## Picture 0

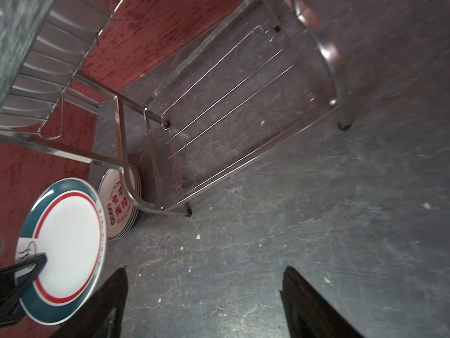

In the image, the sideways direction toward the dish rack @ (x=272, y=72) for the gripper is right.
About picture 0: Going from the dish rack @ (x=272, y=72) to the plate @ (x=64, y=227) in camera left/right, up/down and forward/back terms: 36.5cm to the left, 26.4cm down and 4.6cm back.
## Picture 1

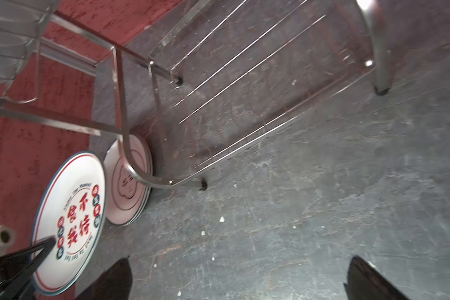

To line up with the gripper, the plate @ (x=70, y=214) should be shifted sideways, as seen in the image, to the right.
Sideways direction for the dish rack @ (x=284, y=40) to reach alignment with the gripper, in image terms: left.
